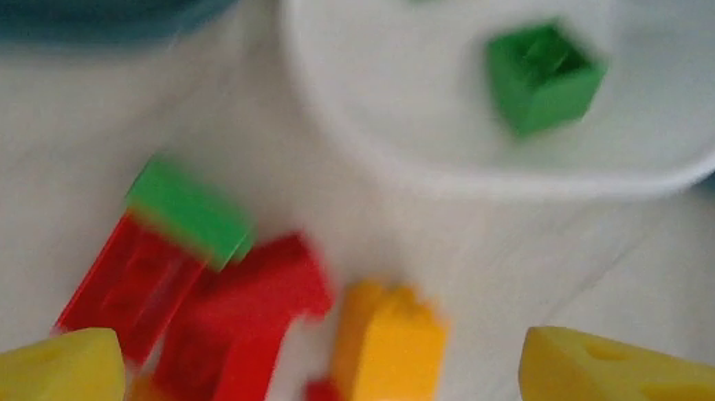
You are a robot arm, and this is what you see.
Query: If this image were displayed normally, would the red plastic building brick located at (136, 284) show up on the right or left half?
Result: left
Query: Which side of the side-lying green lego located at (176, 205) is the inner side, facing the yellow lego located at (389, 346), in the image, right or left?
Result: right
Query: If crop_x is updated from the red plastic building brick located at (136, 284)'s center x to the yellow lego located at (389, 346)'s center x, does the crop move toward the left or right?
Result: right
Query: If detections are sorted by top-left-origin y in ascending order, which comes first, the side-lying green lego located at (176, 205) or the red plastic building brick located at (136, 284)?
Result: the side-lying green lego
